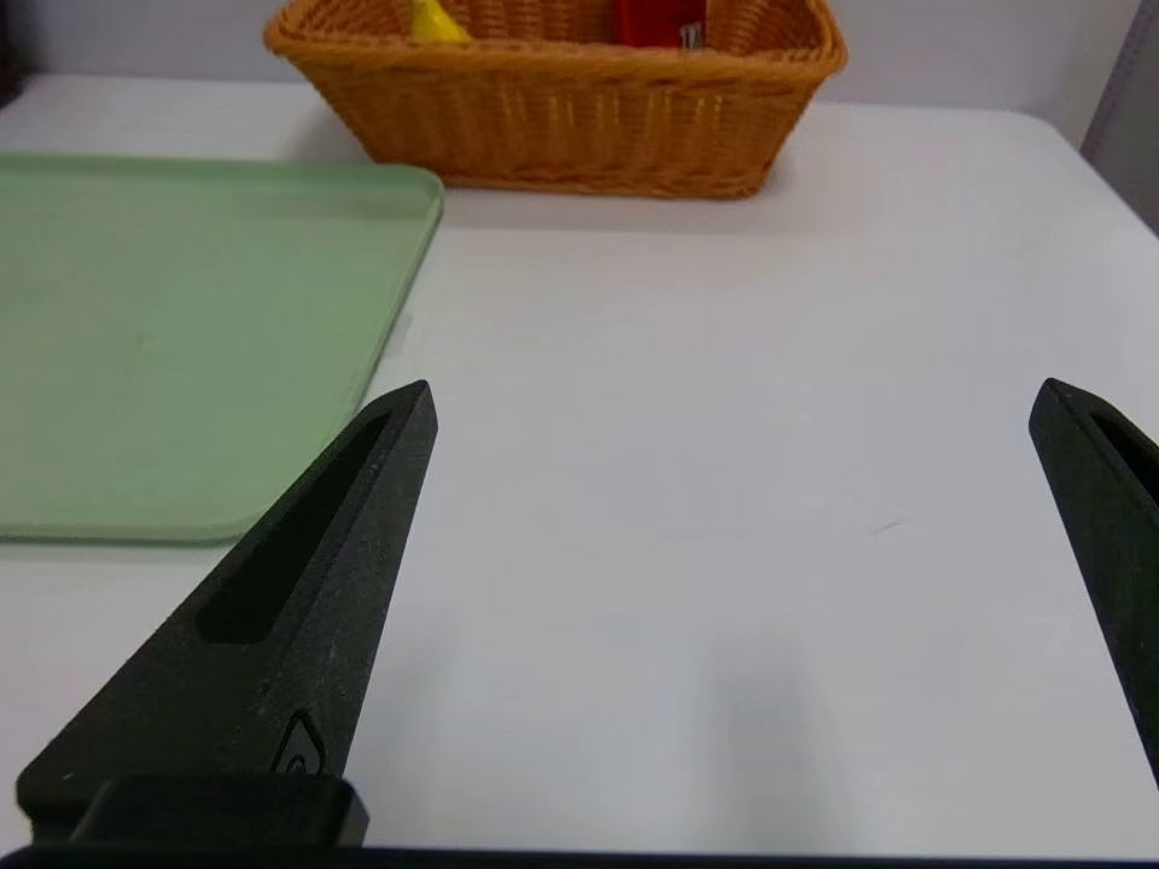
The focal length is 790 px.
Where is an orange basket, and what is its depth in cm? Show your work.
Pixel: (536, 106)
Edges: (326, 98), (809, 98)
Apparent span = 809 − 326 = 483 px
Real span ≈ 24.7 cm
Distance from the camera = focal length × real span ÷ apparent span = 790 × 24.7 ÷ 483 = 40.4 cm
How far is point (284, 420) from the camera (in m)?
0.301
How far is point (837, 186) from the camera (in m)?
0.473
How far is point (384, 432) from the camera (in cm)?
10.4
